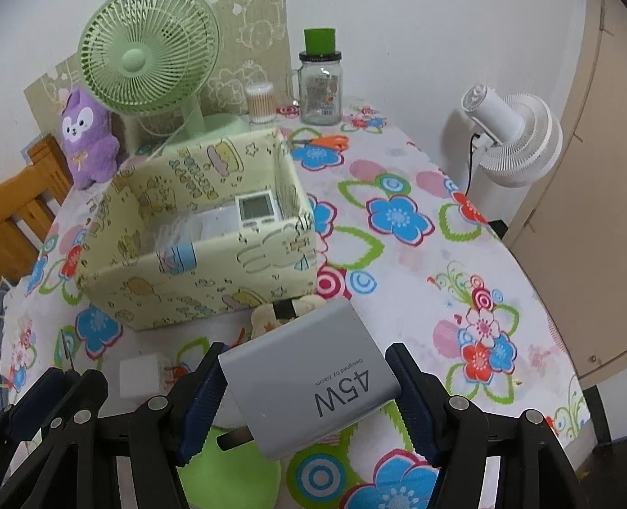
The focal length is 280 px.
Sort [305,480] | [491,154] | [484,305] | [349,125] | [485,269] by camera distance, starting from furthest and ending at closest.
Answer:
[491,154]
[349,125]
[485,269]
[484,305]
[305,480]

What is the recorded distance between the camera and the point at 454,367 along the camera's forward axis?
0.205m

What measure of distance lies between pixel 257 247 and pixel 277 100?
1.619 feet

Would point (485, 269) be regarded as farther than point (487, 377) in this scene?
Yes

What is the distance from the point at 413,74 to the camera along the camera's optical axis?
55.5 centimetres

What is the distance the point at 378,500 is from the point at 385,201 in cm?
31.7

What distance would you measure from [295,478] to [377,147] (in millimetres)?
448

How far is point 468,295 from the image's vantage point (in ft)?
0.813

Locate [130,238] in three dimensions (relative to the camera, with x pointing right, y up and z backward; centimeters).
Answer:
(-19.8, 2.1, -25.4)

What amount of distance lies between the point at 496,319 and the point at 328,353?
22.6 cm

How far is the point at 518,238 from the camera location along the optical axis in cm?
110.6

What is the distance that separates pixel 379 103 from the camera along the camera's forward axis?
1.991ft

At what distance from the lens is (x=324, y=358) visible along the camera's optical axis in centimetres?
9.4

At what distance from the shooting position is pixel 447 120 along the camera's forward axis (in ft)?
2.235

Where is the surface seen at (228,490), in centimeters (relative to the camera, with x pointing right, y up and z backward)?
(-6.3, -17.4, -14.2)

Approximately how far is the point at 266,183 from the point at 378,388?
0.890ft

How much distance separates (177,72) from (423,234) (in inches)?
14.57

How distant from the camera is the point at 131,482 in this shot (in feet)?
0.454

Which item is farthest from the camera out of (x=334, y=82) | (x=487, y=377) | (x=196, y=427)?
(x=334, y=82)

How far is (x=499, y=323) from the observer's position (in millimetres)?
227

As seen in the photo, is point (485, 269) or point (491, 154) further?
point (491, 154)

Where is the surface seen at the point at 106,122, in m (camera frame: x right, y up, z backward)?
(-0.395, 0.267, -0.381)
